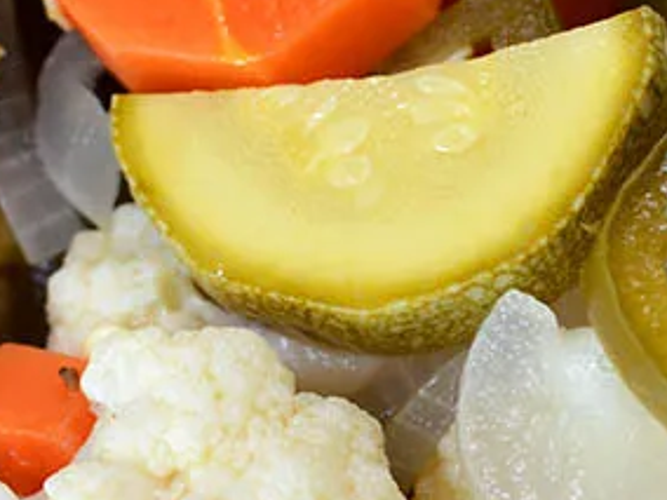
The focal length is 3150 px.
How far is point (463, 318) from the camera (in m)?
0.214
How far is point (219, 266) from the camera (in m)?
0.217
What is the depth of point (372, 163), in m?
0.218
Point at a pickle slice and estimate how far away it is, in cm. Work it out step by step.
Position in the image: (400, 184)
Endpoints: (160, 226), (658, 127)
Span in pixels = √((658 − 160)² + (226 − 127)²) = 508 px
Real span ≈ 3.5 cm
Distance from the camera = focal length × real span / span in pixels = 3150 × 3.5 / 508 = 21.7 cm
